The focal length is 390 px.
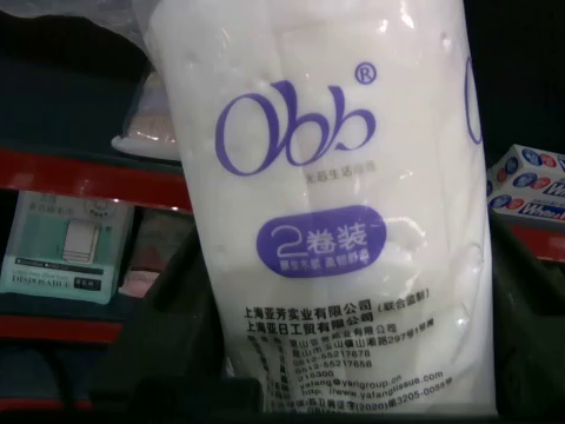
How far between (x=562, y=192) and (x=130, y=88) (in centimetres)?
52.2

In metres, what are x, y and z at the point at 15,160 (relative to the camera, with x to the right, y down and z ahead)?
(-0.253, -0.049, 0.387)

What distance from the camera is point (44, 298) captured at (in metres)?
0.707

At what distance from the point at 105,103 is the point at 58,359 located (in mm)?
796

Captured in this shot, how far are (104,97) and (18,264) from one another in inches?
16.50

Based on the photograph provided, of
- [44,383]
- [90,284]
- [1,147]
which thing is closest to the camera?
[1,147]

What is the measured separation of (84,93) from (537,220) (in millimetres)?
568

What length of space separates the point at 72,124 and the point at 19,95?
0.240 feet

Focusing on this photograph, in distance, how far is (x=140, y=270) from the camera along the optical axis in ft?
2.463

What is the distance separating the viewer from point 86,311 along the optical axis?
71.3cm

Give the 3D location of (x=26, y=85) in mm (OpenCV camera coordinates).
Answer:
(-281, -140, 447)

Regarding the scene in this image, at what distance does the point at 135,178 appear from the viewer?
0.397 m

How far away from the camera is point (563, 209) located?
445mm

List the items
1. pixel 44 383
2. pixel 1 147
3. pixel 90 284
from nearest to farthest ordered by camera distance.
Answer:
pixel 1 147
pixel 90 284
pixel 44 383

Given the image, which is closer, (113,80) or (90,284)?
(113,80)

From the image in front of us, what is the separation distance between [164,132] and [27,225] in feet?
1.537

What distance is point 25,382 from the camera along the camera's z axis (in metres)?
0.960

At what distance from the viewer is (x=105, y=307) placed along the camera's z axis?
724mm

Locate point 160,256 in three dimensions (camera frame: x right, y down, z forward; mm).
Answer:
(-234, 87, 768)

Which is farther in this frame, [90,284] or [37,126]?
[90,284]

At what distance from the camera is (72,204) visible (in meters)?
0.714

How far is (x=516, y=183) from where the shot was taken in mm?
412

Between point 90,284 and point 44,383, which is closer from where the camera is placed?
point 90,284
